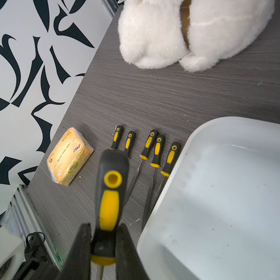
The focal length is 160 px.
<question>Which is nearer in depth, the white storage box located at [242, 206] or the surface at [114, 123]?</question>
<answer>The white storage box located at [242, 206] is closest.</answer>
<question>Which is nearer in depth, the surface at [141, 242] or the surface at [106, 87]?</question>
<answer>The surface at [141, 242] is closest.</answer>
<question>Which is nearer in depth, the surface at [145, 63] or the surface at [192, 201]?</question>
<answer>The surface at [192, 201] is closest.</answer>
<question>Which is nearer in depth, the surface at [18, 153] or the surface at [143, 72]?</question>
<answer>The surface at [143, 72] is closest.</answer>
<question>What's the straight distance from the surface at [114, 123] over to the white storage box located at [242, 206]?</question>
<answer>It comes to 11.4 inches.</answer>
<question>Find the distance between the surface at [145, 63] and the surface at [143, 72].</question>
<answer>2.0 inches</answer>
